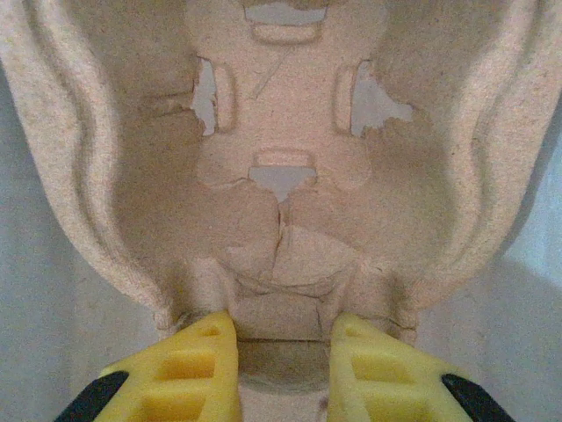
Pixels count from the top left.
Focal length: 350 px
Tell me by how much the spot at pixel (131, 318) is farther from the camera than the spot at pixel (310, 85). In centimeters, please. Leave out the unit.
22.3

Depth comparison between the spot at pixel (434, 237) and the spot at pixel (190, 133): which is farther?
spot at pixel (190, 133)

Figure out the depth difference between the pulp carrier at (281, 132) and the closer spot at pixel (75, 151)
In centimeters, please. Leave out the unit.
4.1

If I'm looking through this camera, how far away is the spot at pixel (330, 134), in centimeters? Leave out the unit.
11.0

